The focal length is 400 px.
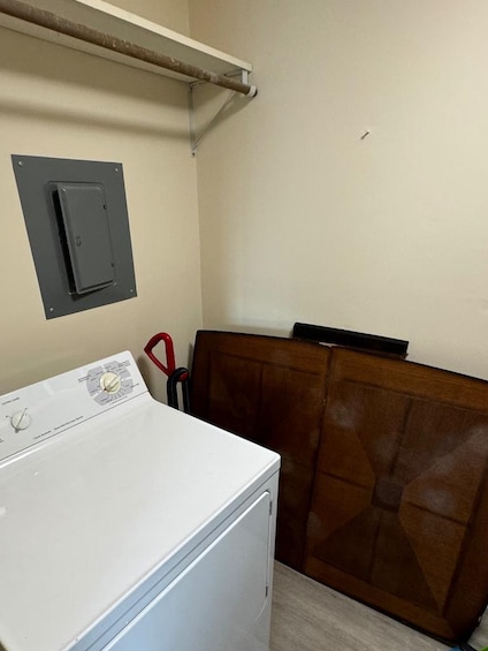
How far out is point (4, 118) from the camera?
1.24m

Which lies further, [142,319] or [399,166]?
[142,319]

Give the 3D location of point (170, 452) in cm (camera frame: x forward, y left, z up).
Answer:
(112, 21, -37)

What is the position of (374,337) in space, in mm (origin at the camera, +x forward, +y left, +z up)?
(1599, -509, -61)

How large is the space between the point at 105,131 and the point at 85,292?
563 millimetres

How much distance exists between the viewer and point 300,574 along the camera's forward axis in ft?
5.63

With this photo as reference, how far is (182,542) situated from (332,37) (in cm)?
163

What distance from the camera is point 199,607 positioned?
86 cm

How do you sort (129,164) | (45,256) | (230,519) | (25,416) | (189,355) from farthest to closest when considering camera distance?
1. (189,355)
2. (129,164)
3. (45,256)
4. (25,416)
5. (230,519)

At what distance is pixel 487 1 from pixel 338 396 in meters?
1.23

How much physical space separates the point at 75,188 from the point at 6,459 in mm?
884

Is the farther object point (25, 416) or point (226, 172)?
point (226, 172)

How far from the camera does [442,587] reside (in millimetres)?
1372

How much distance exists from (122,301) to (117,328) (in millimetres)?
115

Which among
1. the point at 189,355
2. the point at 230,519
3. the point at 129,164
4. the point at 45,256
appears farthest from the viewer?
the point at 189,355

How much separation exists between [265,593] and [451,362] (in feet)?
3.41

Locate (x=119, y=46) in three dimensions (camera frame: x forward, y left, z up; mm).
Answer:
(1167, 332, 714)

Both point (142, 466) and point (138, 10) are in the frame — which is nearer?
point (142, 466)

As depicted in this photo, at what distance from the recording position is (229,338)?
71.3 inches

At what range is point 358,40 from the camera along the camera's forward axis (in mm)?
1468

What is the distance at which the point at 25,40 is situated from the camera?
128 cm

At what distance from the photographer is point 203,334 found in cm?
189

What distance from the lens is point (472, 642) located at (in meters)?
1.44
